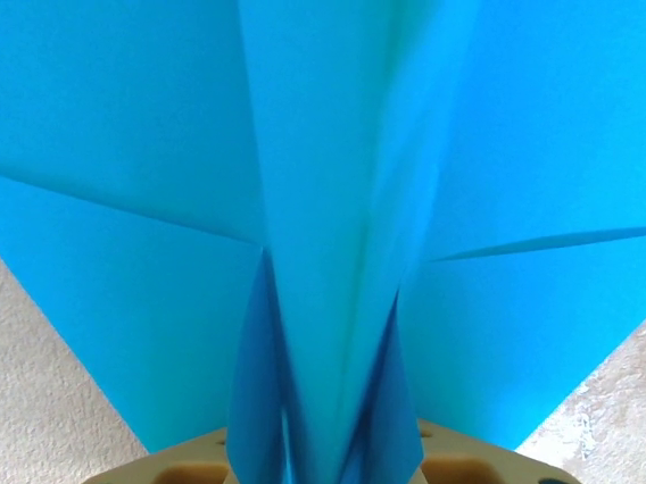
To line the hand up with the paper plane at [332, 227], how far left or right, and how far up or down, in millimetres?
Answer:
right 2 and up 46
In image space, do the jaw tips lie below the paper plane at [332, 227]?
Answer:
yes
